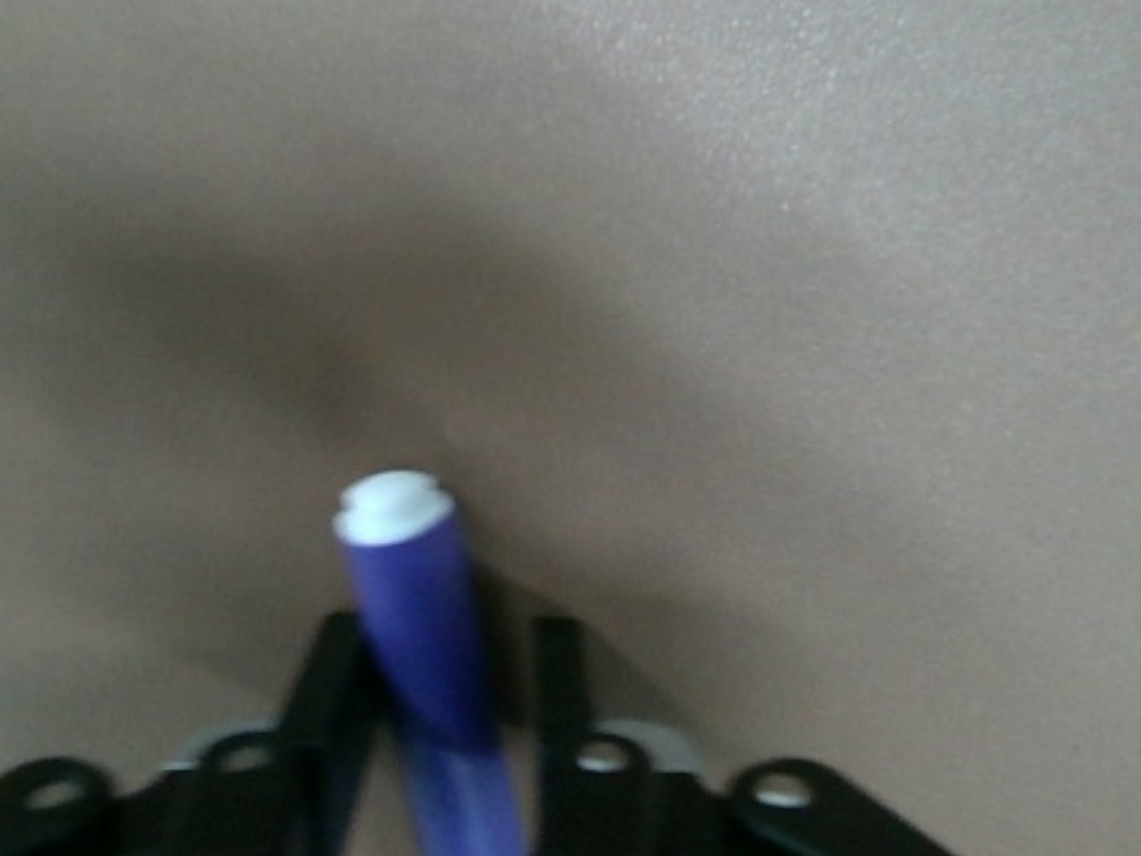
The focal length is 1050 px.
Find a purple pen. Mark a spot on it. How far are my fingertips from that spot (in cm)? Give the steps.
Where the fingertips would meet: pixel (443, 678), depth ≈ 16.4 cm
Purple pen: pixel (396, 526), depth ≈ 13.7 cm
Forward = object depth - fingertip depth = 13.7 - 16.4 = -2.7 cm
Right of the fingertips ≈ -0.4 cm
Down from the fingertips ≈ -3.0 cm
Distance = √(forward² + right² + down²) = √((-2.7)² + (-0.4)² + (-3.0)²) = 4.1 cm
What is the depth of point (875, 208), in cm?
13.8
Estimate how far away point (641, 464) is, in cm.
14.5
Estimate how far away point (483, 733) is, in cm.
14.6
